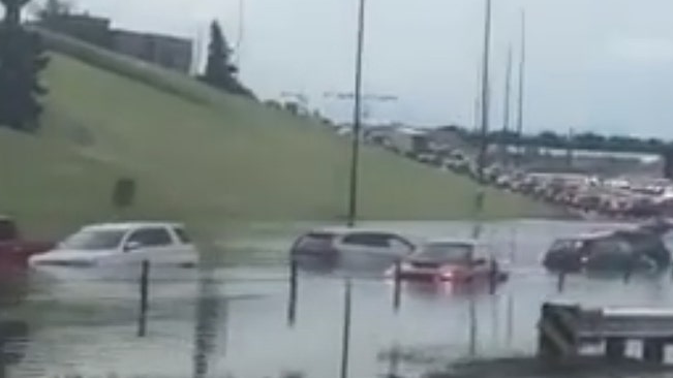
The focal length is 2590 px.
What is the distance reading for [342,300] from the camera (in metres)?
49.2

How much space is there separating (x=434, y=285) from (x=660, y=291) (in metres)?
5.58

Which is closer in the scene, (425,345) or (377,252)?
(425,345)

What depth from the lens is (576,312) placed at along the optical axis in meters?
32.8

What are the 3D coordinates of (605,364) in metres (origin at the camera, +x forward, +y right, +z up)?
(32.66, 3.39, -2.21)

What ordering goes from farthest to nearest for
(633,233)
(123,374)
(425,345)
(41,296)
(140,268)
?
(633,233) > (140,268) > (41,296) > (425,345) > (123,374)

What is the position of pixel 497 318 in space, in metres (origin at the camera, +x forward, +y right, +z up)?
(45.60, 2.84, -2.28)

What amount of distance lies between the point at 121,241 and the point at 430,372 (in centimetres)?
2948

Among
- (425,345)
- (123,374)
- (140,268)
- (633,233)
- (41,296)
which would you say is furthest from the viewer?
(633,233)

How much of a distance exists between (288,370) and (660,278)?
37.0 m

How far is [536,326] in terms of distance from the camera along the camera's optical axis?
4085 cm

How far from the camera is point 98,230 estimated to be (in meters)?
61.7

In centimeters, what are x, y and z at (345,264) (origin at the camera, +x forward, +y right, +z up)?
(6375, 23, -187)

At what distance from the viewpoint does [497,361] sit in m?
32.7

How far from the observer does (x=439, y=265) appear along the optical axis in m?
59.1

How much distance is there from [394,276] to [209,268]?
15.8 ft

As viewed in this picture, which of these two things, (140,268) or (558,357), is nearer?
(558,357)

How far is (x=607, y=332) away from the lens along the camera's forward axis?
3291cm

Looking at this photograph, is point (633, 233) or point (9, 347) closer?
point (9, 347)

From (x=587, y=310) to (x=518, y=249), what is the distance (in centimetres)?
4457

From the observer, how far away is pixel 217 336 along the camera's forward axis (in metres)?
37.4

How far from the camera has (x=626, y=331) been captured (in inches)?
1300

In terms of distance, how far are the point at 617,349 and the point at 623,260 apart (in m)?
36.0
